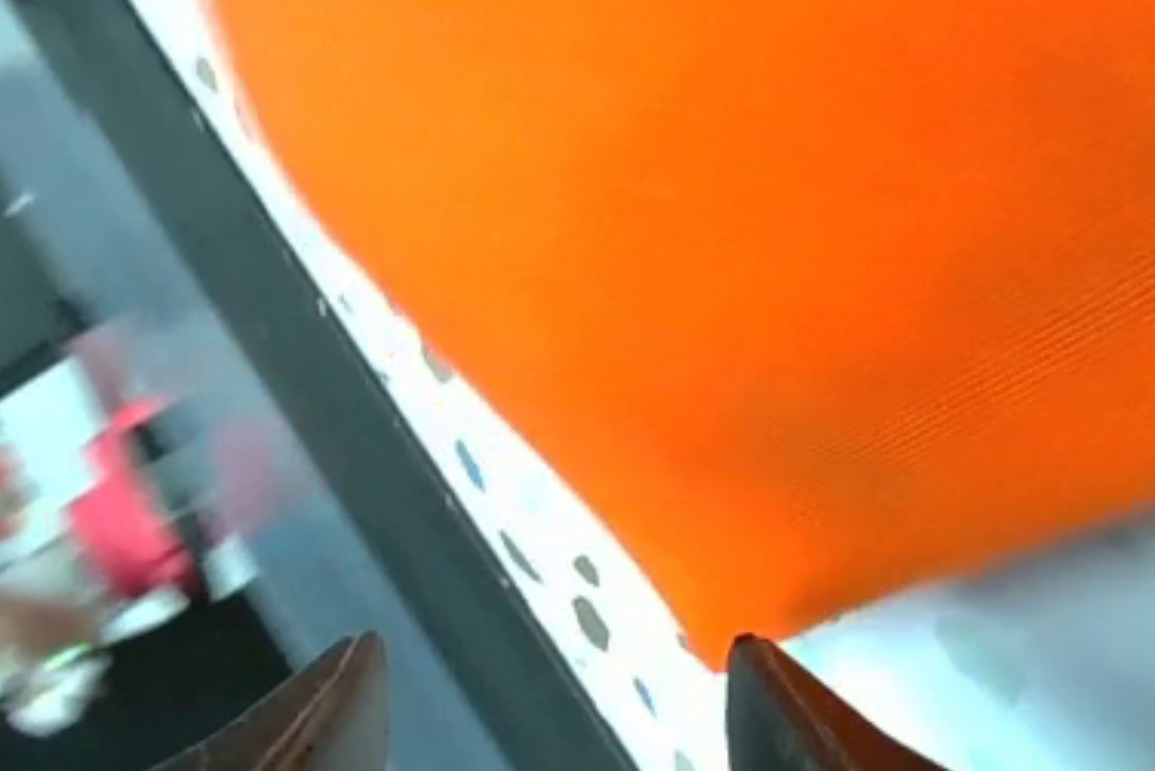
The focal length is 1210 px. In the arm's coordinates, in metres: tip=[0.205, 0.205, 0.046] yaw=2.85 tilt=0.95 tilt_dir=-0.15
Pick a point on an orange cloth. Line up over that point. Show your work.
Orange cloth: pixel (913, 164)
Spot straight below the gripper: (736, 545)
Gap right in the image: about 0.006 m
Gap up in the image: about 0.067 m
Image right, in the arm's axes = (cos(yaw), sin(yaw)) = (cos(2.85), sin(2.85)) = (-0.958, 0.287)
Image up, in the arm's axes = (-sin(yaw), cos(yaw)) = (-0.287, -0.958)
Move = gap right * image right + gap up * image up = 0.006 * (-0.958, 0.287) + 0.067 * (-0.287, -0.958) = (-0.025, -0.062) m
New position = tip + move = (0.205, 0.205) + (-0.025, -0.062) = (0.180, 0.143) m
Length of the move = sqrt((-0.025)^2 + (-0.062)^2) = 0.067 m
Already lined up (within 0.02 m)? 0.067 >= 0.02, so no
